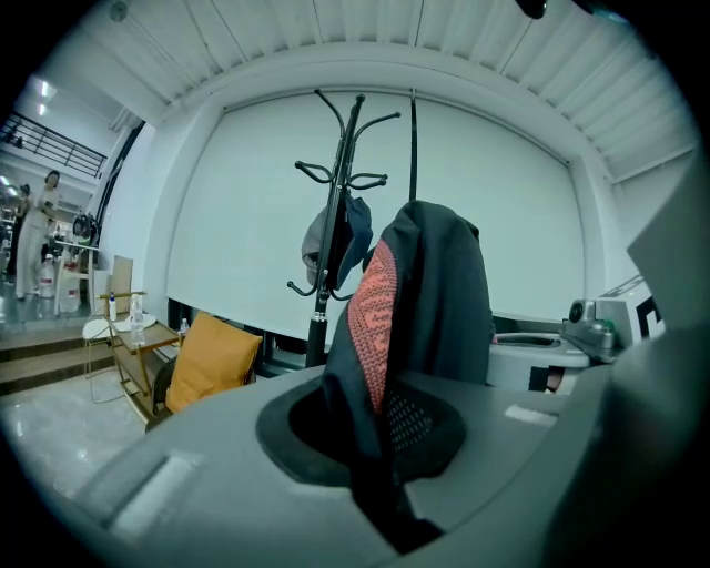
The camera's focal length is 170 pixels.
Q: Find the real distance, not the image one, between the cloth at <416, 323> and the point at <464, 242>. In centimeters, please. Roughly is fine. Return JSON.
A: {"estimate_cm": 7}
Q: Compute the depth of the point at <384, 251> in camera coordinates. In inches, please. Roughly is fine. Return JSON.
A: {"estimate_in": 4}
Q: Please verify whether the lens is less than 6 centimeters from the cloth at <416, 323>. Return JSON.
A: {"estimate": false}
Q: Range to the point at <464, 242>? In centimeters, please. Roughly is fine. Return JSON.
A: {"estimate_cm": 11}
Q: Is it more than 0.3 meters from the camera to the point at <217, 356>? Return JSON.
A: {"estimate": true}
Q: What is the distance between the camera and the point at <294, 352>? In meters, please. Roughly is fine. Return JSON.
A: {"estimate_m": 1.42}
